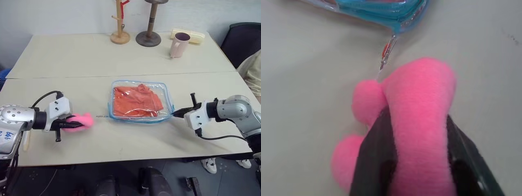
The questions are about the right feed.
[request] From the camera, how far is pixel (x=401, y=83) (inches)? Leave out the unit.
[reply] 2.9
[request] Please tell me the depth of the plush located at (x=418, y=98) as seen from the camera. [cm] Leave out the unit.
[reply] 6.4
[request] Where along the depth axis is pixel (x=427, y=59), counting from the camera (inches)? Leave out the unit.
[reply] 3.1
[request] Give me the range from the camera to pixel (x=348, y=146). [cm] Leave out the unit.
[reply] 8.4
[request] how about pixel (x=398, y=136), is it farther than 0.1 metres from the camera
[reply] no
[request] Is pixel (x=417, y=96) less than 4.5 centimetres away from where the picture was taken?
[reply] no
